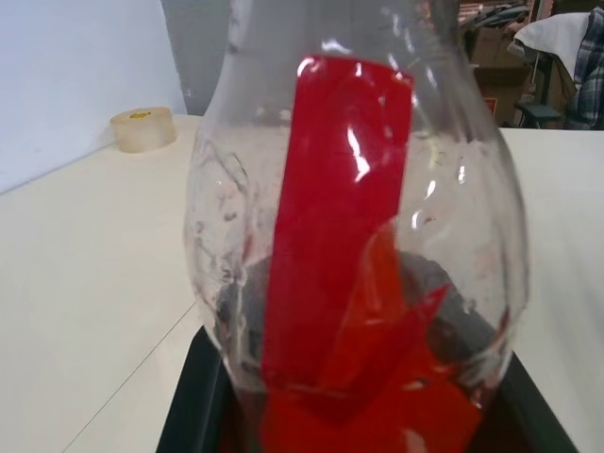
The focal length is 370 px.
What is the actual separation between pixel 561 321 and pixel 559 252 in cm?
8.6

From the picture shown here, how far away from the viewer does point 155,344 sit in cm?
27.8

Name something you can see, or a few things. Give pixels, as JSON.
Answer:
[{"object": "red drink", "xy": [377, 395]}]

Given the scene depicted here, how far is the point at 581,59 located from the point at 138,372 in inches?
51.20

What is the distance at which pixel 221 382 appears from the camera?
63mm

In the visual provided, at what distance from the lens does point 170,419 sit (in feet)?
0.199

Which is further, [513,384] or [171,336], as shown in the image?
[171,336]

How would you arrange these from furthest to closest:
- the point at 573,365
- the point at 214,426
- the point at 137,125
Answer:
the point at 137,125 > the point at 573,365 > the point at 214,426

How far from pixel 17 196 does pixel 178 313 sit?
0.420 m

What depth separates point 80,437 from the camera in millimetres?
221

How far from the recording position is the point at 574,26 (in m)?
1.009

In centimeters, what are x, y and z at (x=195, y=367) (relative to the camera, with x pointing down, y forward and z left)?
(2.5, 6.6, 1.9)

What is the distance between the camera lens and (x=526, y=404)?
0.210 ft

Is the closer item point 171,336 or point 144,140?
point 171,336

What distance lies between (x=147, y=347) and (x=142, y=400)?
0.046m

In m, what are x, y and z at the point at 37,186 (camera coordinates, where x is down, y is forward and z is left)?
(-0.065, 0.576, 0.414)

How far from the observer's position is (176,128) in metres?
0.742

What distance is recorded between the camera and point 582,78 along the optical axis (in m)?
1.033
